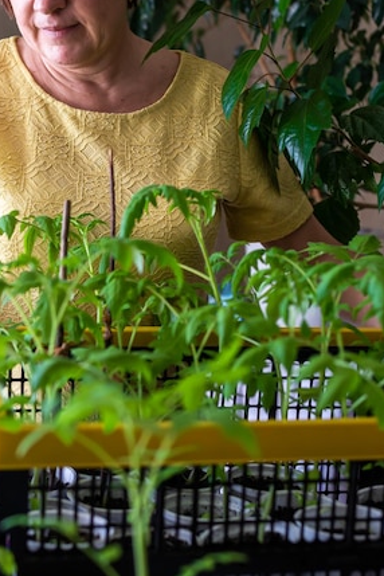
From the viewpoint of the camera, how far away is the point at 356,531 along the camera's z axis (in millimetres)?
922

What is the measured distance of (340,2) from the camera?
144cm

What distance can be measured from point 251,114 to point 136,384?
444mm

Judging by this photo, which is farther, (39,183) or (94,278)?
(39,183)

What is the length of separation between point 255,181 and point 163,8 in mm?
946

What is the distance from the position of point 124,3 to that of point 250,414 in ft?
1.89

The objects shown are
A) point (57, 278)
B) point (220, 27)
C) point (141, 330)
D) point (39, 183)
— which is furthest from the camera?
point (220, 27)

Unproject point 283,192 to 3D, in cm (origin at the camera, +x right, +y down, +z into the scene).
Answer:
(13, -13, 165)

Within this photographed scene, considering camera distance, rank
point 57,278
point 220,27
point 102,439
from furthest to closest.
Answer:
1. point 220,27
2. point 57,278
3. point 102,439

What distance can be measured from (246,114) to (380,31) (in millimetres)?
1172

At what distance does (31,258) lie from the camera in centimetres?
102

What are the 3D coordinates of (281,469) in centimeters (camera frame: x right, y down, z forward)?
(8, 17, 106)

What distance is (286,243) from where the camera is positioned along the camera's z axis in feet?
5.58

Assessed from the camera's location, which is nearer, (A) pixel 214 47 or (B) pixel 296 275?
(B) pixel 296 275

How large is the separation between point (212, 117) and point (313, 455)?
0.87 meters

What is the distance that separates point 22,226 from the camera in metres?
1.18

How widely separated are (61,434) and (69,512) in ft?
0.63

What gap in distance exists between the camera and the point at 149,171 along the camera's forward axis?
1.59 metres

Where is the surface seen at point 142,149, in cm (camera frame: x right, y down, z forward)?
(-7, -19, 160)

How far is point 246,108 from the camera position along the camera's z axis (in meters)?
1.48

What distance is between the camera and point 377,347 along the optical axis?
1.04 metres

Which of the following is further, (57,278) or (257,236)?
(257,236)

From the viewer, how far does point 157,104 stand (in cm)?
163
